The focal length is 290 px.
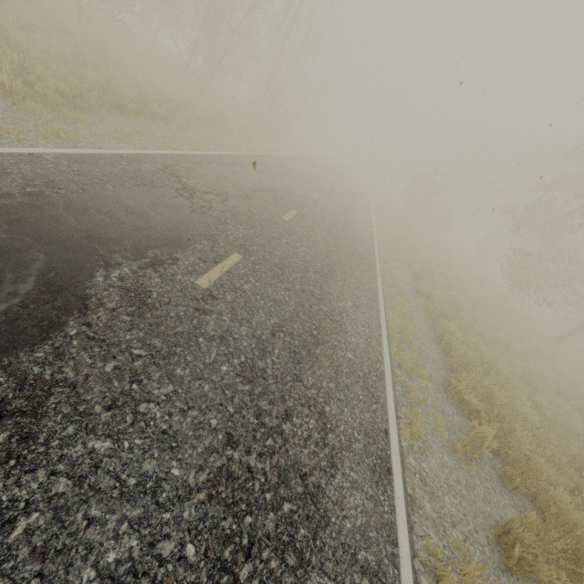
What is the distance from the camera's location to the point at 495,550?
3951mm

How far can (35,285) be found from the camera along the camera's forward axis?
2.94m

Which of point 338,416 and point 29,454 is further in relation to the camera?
point 338,416

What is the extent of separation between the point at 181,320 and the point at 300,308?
2356 mm

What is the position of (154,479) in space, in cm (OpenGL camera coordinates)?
(-107, -146, -228)

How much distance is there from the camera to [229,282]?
15.6 feet

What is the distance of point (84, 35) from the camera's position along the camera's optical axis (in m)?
12.4

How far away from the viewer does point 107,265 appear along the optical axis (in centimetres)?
365

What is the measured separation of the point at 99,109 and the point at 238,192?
443 cm

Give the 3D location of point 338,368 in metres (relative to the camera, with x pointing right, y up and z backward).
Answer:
(0.76, -1.24, -4.74)

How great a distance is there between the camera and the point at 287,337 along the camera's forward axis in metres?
4.55

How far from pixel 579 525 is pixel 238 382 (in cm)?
598

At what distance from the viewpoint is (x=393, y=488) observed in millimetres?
3600

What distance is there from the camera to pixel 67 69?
855 cm

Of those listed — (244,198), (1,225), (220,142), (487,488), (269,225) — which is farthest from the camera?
(220,142)

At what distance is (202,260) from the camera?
15.8ft

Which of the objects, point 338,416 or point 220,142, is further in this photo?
point 220,142

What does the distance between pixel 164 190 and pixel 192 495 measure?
18.4ft

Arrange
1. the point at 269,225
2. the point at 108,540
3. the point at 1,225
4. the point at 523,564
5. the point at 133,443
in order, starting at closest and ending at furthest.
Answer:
the point at 108,540 → the point at 133,443 → the point at 1,225 → the point at 523,564 → the point at 269,225

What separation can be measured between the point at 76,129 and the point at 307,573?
28.8ft

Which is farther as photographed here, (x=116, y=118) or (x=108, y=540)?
(x=116, y=118)

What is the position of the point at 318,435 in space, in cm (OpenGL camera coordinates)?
(32, -172, -350)

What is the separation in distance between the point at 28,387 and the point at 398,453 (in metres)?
4.27
